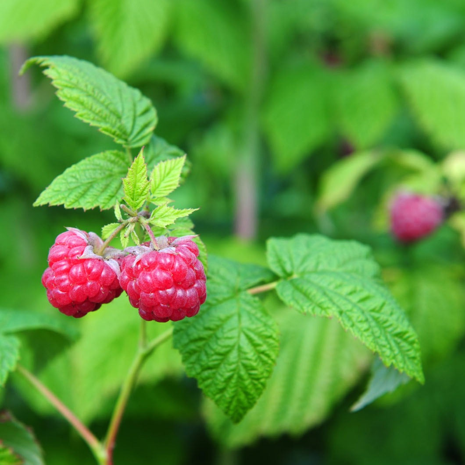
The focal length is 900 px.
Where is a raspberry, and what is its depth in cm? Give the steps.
Location: (80, 274)
Edge pixels: (71, 227), (86, 313)
Apparent size = sqrt((86 - 71)**2 + (313 - 227)**2) = 87 px
Real size ~ 2.0 cm
Distance from the camera = focal length * real size / apparent size = 900 * 2.0 / 87 = 20.7 cm
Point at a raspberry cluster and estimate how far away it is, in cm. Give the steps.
Location: (128, 272)
Edge pixels: (44, 271), (205, 282)
Apparent size = sqrt((205 - 44)**2 + (282 - 271)**2) = 161 px
Real size ~ 3.7 cm
Distance from the camera = focal length * real size / apparent size = 900 * 3.7 / 161 = 20.7 cm
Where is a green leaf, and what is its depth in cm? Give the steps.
Location: (229, 339)
Edge pixels: (229, 416), (230, 262)
Apparent size = sqrt((230 - 229)**2 + (416 - 262)**2) = 154 px
Real size ~ 3.9 cm
Distance from the camera = focal length * real size / apparent size = 900 * 3.9 / 154 = 22.8 cm
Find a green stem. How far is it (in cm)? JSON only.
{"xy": [111, 237], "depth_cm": 20.4}
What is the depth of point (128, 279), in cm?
20.6
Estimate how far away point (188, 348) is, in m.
0.225
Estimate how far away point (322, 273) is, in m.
0.246
